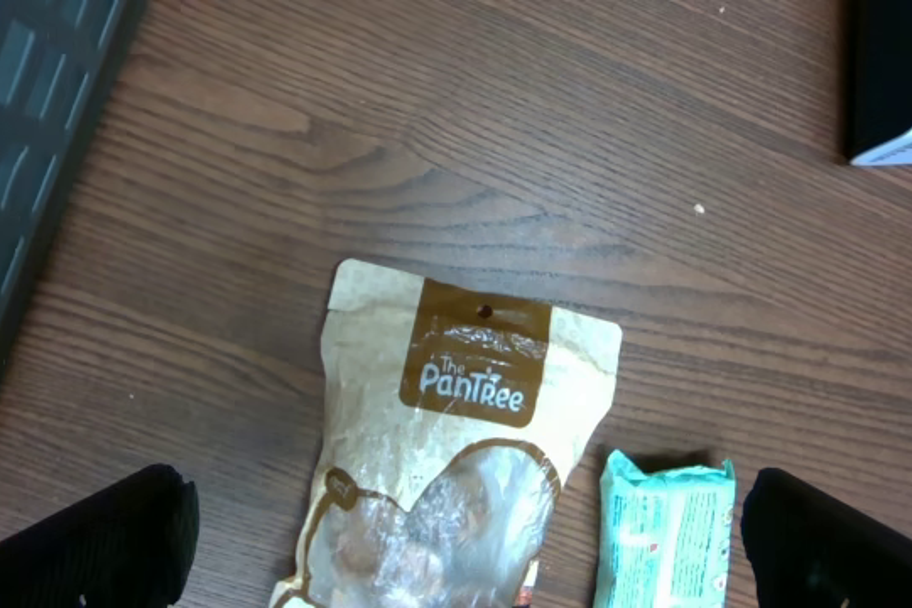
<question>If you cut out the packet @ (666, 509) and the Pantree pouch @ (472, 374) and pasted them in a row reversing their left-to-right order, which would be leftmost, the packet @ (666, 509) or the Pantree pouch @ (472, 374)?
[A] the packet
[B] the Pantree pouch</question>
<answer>A</answer>
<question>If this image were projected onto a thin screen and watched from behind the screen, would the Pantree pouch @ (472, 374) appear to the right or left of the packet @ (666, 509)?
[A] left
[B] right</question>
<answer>B</answer>
